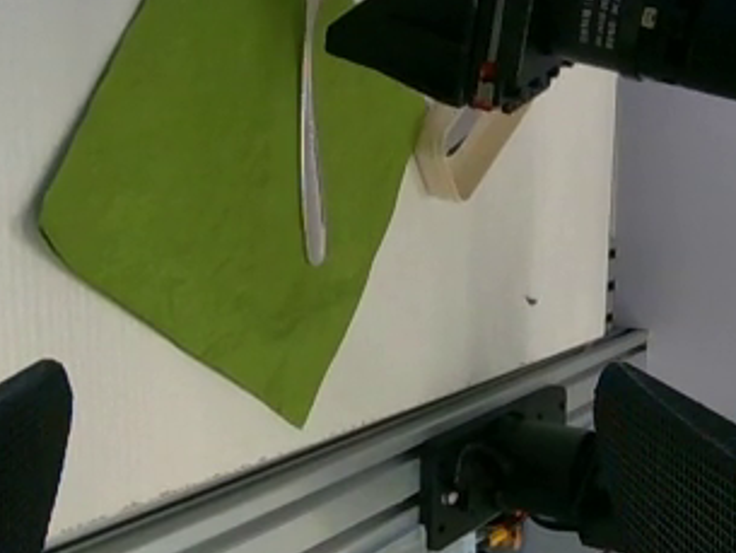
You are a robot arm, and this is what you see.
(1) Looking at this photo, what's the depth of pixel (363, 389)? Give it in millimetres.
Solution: Approximately 523 millimetres
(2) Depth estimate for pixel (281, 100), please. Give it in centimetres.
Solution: Approximately 43.8 centimetres
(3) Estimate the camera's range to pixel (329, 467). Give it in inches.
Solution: Approximately 19.7 inches
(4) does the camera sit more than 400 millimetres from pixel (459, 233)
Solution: Yep
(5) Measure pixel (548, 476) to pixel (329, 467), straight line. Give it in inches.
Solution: Approximately 6.9 inches
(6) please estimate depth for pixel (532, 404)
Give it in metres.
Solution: Approximately 0.688 metres
